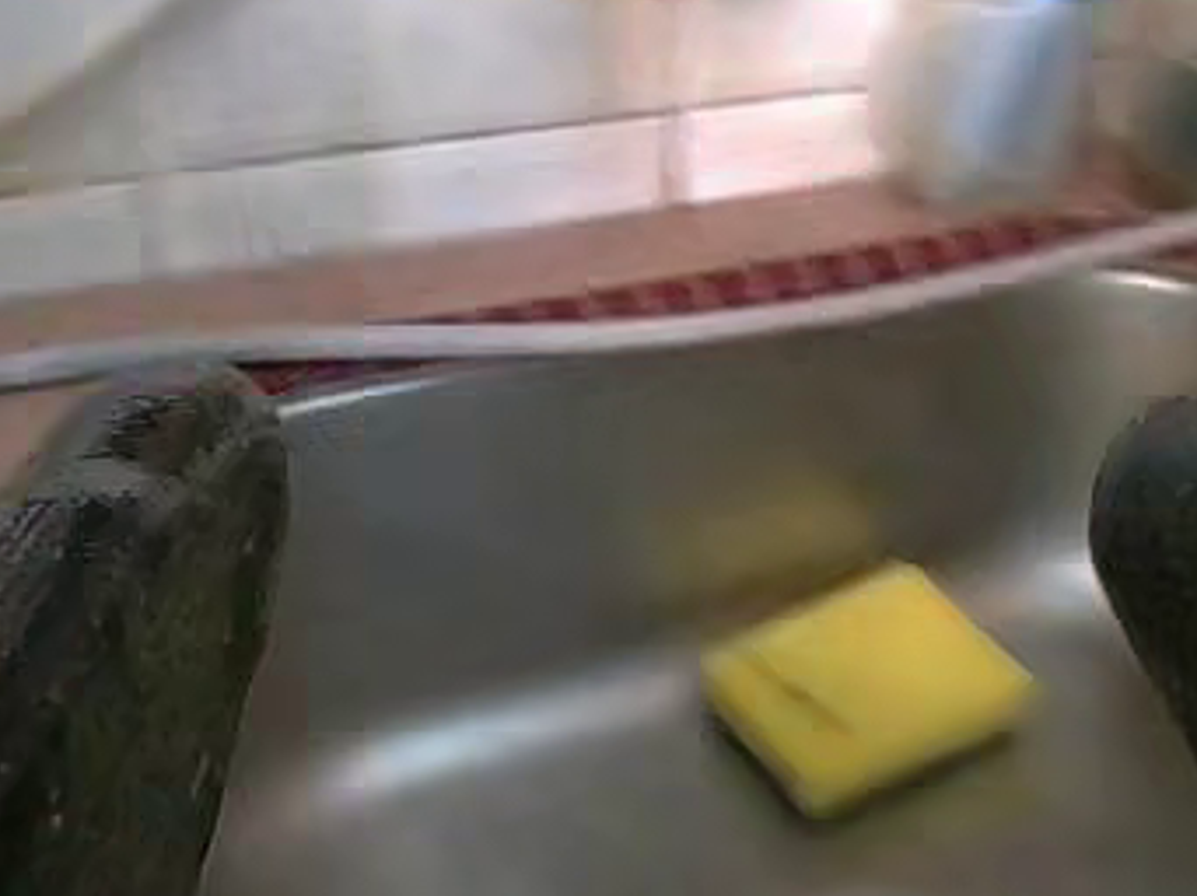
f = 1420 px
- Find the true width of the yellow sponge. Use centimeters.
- Roughly 6.8 cm
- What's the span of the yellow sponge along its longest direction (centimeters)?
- Roughly 9.6 cm
